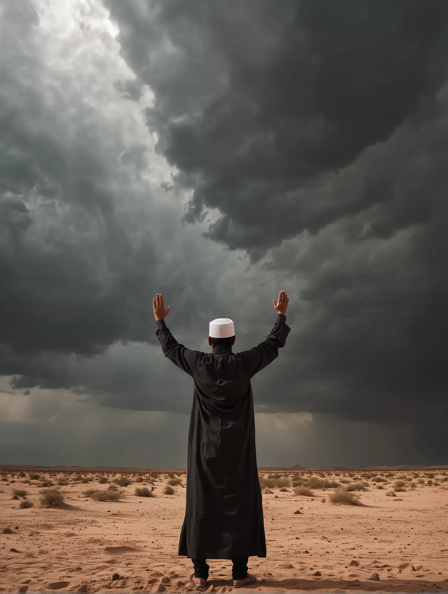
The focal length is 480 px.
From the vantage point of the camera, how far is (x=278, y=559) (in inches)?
309

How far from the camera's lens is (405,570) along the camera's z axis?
714 cm

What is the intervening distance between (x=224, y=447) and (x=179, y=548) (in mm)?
1411

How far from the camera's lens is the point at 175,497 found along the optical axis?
23453 mm

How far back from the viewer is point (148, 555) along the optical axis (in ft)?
27.3

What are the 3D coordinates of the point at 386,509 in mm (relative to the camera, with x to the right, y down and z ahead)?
(6027, 7891, 17672)

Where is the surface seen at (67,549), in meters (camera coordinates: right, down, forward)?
(-2.99, 4.83, 9.08)

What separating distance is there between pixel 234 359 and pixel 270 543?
6.09m

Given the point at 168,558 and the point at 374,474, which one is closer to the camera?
the point at 168,558

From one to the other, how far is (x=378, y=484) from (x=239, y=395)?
104 ft

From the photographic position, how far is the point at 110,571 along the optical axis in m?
6.95

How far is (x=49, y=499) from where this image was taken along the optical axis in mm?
16969

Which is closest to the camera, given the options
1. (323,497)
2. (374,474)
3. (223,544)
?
(223,544)

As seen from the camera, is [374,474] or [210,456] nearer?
[210,456]

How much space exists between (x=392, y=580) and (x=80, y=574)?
4338 millimetres

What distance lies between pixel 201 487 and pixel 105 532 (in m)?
7.25

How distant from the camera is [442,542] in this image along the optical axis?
10.1m

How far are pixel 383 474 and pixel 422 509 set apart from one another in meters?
42.1

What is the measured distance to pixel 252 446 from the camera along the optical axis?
19.2 feet

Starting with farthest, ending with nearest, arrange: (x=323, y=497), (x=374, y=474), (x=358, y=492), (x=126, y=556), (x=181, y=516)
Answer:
(x=374, y=474), (x=358, y=492), (x=323, y=497), (x=181, y=516), (x=126, y=556)

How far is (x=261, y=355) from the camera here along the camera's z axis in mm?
5934

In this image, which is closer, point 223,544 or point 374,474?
point 223,544

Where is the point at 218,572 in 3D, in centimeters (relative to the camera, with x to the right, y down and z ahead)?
(-8, 394, 678)
